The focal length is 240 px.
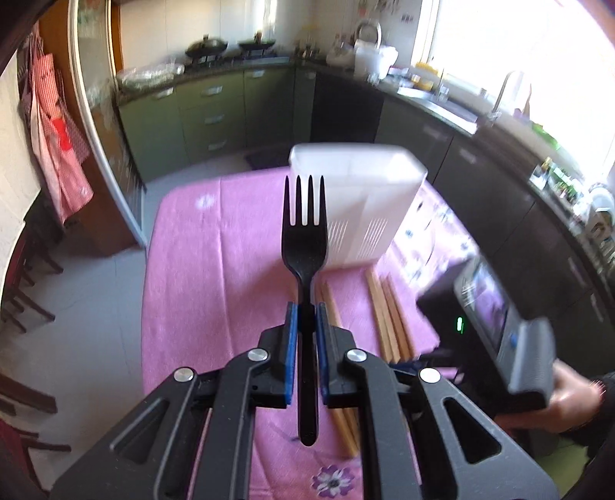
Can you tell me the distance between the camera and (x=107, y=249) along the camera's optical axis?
1.076 meters

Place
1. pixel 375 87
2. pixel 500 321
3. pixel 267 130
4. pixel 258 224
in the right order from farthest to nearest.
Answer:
pixel 267 130 → pixel 375 87 → pixel 258 224 → pixel 500 321

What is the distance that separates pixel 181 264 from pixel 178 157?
5.116ft

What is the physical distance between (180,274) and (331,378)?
0.309m

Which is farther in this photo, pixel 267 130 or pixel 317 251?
pixel 267 130

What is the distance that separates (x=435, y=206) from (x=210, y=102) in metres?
1.555

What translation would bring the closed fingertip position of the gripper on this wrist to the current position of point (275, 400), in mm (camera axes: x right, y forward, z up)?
(-9, -67, -12)

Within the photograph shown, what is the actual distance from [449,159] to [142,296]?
1.578 meters

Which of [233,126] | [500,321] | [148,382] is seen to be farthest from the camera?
[233,126]

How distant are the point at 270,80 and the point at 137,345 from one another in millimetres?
1840

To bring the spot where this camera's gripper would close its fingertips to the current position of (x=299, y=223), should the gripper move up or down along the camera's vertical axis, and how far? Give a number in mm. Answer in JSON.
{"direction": "up", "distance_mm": 51}

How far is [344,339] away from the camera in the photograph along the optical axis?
91 millimetres

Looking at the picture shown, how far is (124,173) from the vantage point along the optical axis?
107.7 centimetres

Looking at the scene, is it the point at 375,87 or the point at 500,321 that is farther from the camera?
the point at 375,87

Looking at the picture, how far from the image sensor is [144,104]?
1025 millimetres

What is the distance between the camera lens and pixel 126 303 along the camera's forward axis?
3.186 ft

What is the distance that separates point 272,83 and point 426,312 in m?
1.819

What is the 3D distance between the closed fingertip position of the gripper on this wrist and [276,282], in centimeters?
19.0

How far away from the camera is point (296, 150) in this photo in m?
0.237

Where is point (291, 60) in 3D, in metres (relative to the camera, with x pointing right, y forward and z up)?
(-0.096, 1.336, 1.425)

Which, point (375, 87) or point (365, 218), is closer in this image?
point (365, 218)

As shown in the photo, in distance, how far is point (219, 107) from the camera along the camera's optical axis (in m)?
1.351

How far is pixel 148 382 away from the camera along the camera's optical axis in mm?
211

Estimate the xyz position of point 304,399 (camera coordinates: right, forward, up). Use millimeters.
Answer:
(0, 88, -64)

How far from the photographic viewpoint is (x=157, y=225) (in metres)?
0.366

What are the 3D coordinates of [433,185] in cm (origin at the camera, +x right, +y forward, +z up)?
(56.9, 90.5, 29.2)

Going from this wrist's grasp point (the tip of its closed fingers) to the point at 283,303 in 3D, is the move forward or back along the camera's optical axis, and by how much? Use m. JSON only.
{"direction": "forward", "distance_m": 0.168}
